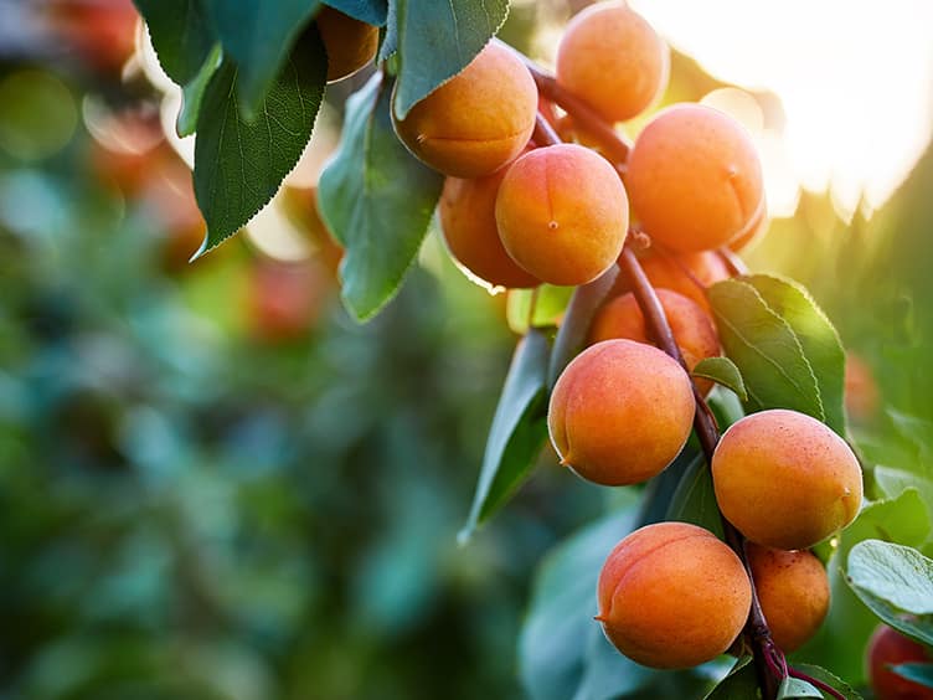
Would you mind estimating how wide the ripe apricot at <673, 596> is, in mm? 44 millimetres
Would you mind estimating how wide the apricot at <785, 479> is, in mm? 44 millimetres
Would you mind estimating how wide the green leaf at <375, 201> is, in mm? 40 millimetres
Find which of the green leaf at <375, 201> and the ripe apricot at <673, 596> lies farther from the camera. the green leaf
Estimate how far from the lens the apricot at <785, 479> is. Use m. 0.476 metres
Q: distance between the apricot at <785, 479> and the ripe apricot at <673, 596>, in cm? 4.5 centimetres
